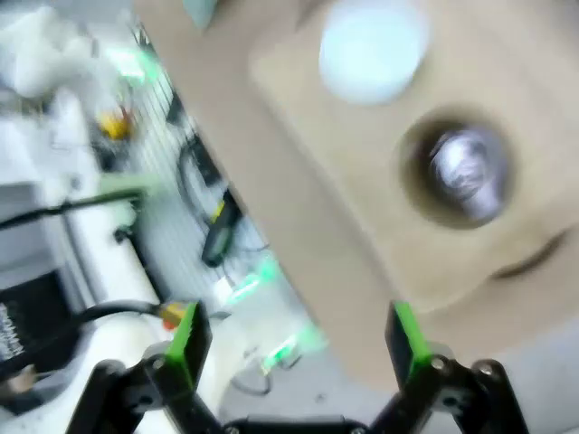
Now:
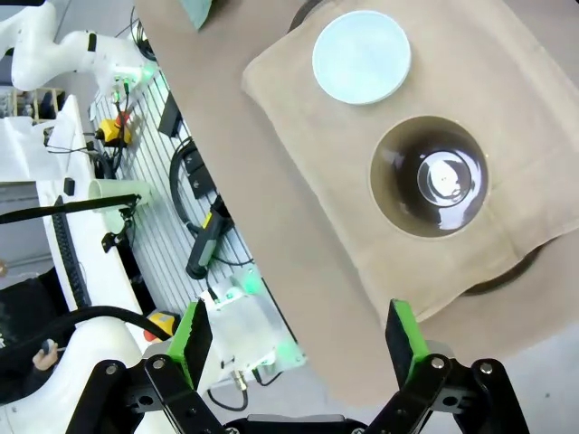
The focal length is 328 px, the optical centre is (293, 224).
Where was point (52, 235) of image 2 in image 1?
[61, 232]
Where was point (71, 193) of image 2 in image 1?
[78, 190]
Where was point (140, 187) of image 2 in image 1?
[148, 180]
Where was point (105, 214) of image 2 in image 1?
[115, 207]
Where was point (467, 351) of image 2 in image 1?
[490, 335]
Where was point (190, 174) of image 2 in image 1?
[201, 164]
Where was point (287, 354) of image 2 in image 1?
[307, 338]
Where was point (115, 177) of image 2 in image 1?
[121, 172]
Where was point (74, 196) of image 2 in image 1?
[81, 193]
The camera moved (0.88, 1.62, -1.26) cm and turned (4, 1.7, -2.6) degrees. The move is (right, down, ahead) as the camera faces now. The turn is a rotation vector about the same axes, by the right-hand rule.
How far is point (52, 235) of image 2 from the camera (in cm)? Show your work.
Match in image 1: (61, 232)
Lens distortion: too large to triangulate
Depth by eye ≈ 114.9 cm
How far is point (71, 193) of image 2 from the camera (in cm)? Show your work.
Match in image 1: (78, 190)
Lens distortion: too large to triangulate
Depth by eye ≈ 98.3 cm
